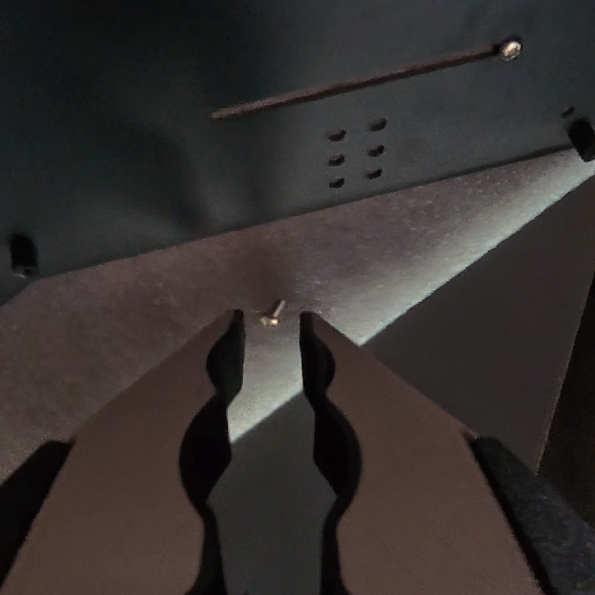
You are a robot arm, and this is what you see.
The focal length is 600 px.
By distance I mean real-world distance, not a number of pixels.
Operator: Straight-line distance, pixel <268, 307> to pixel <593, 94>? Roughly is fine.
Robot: 0.10m
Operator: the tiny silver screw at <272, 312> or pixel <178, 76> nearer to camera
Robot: pixel <178, 76>
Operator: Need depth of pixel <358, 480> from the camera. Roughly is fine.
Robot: 0.09m
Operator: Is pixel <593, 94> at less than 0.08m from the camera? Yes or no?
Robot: no
